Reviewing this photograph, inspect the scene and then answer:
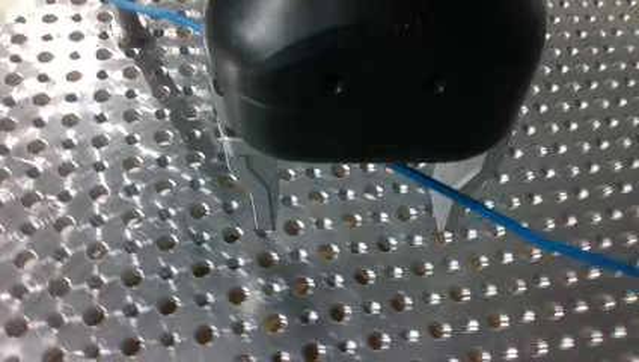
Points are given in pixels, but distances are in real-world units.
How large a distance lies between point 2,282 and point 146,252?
0.187ft

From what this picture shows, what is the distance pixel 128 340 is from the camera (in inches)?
7.26

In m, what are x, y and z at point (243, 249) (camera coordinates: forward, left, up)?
(0.207, 0.037, -0.025)

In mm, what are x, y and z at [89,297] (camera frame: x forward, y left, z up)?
(189, 97, -42)

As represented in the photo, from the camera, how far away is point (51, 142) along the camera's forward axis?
0.219 meters

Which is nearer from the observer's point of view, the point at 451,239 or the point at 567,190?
the point at 451,239

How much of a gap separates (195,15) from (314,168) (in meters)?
0.120

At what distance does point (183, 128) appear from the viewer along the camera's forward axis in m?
0.232

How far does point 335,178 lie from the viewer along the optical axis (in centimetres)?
23.0

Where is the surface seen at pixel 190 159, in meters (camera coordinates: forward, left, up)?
(0.225, 0.066, 0.018)

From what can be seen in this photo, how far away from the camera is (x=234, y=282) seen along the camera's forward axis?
20.0 centimetres

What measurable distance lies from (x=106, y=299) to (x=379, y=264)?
0.388ft

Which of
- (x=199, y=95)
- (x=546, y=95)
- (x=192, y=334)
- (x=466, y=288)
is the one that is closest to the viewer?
(x=192, y=334)

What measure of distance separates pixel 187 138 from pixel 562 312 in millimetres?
199

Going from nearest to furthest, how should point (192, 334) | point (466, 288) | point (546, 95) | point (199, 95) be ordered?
point (192, 334) < point (466, 288) < point (199, 95) < point (546, 95)

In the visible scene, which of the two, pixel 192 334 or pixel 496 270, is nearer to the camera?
pixel 192 334

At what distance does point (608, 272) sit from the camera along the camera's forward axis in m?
0.227

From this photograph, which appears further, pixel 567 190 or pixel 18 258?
pixel 567 190

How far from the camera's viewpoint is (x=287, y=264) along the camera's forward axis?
0.207 m

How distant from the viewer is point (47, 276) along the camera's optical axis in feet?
0.626

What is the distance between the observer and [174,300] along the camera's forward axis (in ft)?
0.636

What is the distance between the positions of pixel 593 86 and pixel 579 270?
0.128 m

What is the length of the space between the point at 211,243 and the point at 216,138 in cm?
5.7
